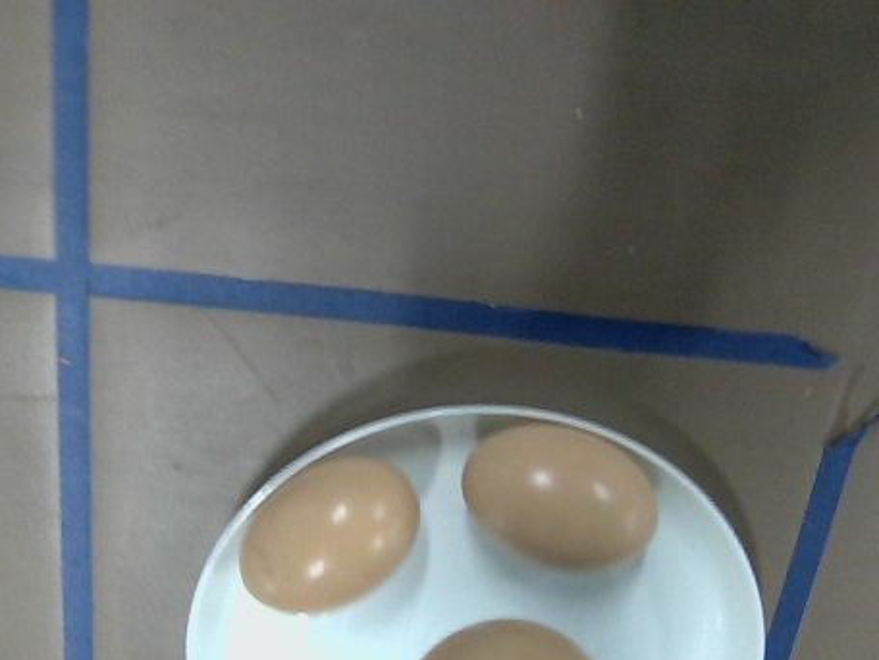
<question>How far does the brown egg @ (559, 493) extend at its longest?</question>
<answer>5.7 centimetres</answer>
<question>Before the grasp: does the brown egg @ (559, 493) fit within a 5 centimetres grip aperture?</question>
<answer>yes</answer>
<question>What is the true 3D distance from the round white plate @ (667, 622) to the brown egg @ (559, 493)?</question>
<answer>7.8 centimetres</answer>
